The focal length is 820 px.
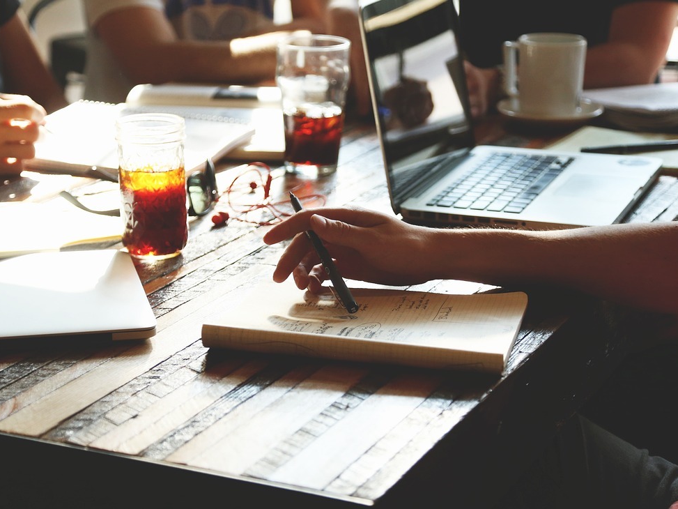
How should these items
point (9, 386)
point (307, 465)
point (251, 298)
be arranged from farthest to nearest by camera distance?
point (251, 298)
point (9, 386)
point (307, 465)

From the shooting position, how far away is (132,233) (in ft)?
3.30

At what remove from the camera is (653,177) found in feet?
4.20

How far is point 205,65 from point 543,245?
4.30 feet

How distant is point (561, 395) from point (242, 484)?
41 centimetres

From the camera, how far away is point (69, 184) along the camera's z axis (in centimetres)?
131

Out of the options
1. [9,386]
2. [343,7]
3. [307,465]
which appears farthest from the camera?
[343,7]

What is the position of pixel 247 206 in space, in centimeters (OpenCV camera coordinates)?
(-14, -7, 122)

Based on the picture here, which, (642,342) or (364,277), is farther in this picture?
(642,342)

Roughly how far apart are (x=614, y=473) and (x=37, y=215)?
85cm

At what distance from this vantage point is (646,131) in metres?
1.58

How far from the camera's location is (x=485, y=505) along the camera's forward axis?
711 mm

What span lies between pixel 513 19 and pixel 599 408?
1.27 metres

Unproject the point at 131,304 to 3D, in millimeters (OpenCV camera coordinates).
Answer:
(-214, 51, 843)

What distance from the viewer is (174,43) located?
6.90 feet

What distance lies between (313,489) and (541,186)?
0.79 metres

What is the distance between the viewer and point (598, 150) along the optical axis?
4.69 feet

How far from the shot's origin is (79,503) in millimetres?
654

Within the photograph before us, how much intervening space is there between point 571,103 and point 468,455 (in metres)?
1.11

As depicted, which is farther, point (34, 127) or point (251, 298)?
point (34, 127)

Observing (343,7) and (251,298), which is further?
(343,7)

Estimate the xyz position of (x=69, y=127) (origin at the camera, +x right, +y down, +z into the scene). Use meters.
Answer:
(-0.51, -0.24, 1.54)

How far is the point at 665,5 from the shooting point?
208 cm
